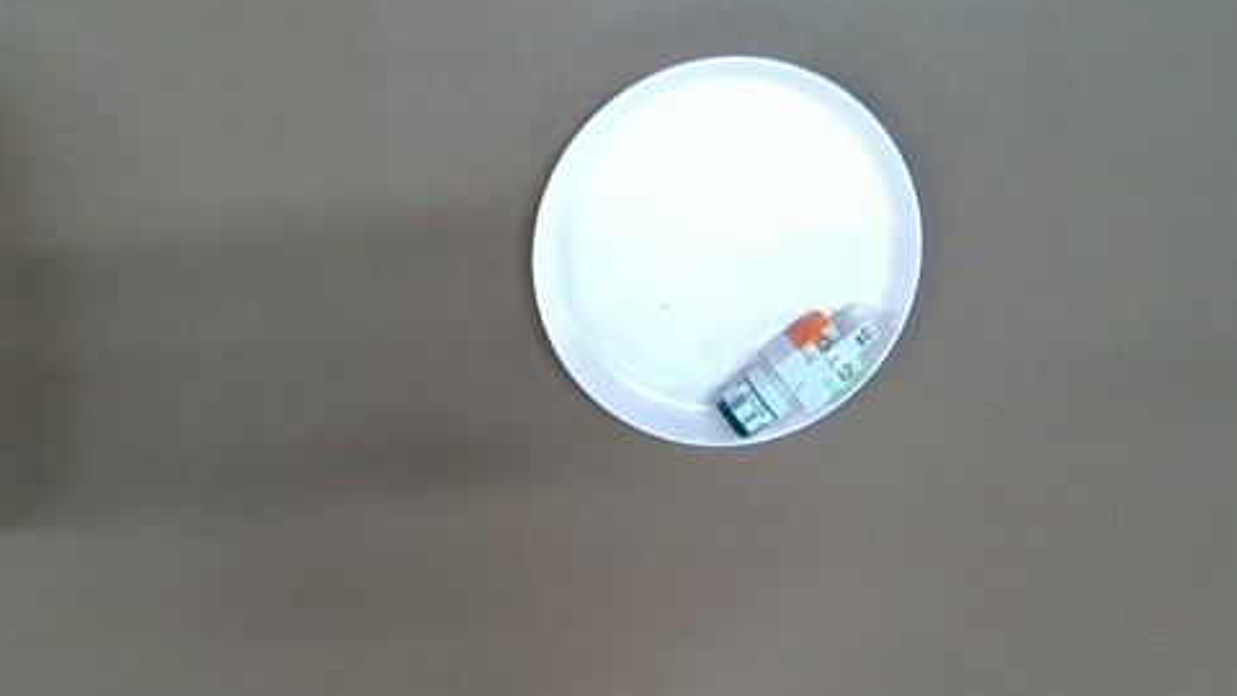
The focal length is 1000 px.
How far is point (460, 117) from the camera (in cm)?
46.9
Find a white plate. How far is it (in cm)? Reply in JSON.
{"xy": [735, 199], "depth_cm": 47.7}
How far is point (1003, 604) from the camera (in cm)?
55.6
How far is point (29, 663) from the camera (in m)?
0.574
